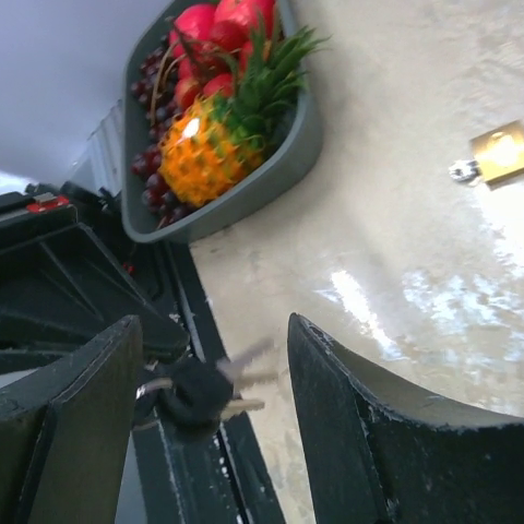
How far off is the grey fruit tray at pixel (289, 164) from the hand's fingertips, in cm?
26.7 cm in a straight line.
